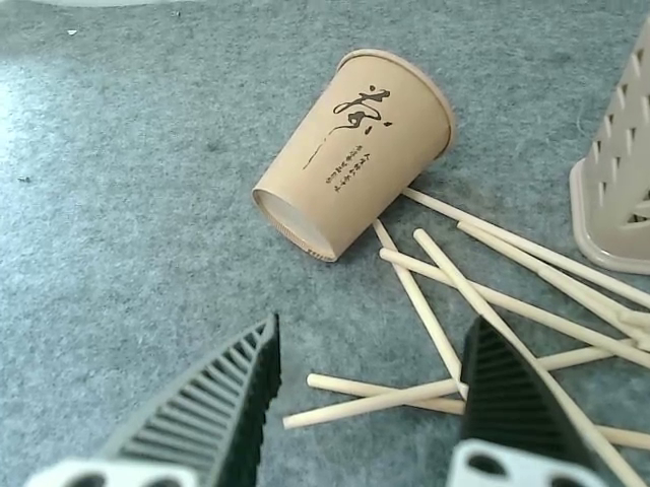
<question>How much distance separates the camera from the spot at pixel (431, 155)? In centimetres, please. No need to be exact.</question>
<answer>21 centimetres</answer>
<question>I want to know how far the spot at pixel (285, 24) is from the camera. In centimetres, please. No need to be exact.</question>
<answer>34 centimetres</answer>
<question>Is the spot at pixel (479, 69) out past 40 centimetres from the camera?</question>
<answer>no</answer>
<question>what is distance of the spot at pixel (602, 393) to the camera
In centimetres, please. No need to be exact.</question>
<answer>18 centimetres</answer>
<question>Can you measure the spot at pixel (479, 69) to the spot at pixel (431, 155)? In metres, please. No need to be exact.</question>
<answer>0.10 metres</answer>
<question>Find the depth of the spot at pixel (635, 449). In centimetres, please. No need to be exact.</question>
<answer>16 centimetres</answer>
